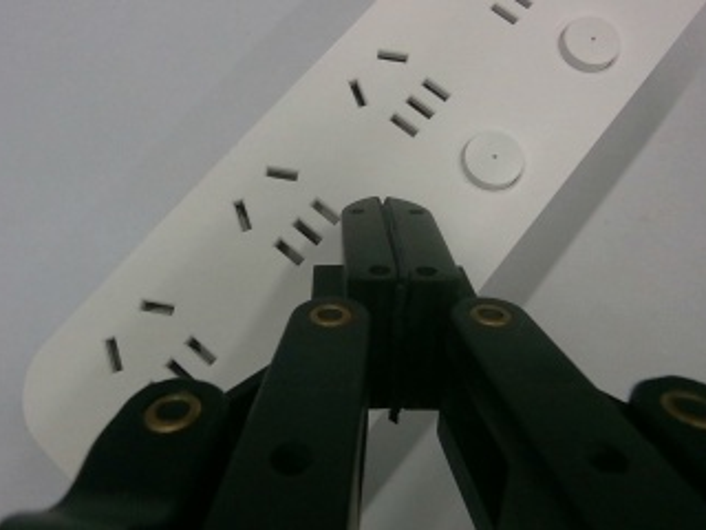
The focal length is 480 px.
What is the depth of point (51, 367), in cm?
10.6
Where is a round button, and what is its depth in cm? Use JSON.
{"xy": [590, 43], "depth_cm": 12.2}
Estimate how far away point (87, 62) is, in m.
0.159
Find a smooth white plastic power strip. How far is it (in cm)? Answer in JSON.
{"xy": [446, 115], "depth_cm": 11.9}
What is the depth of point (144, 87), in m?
0.157
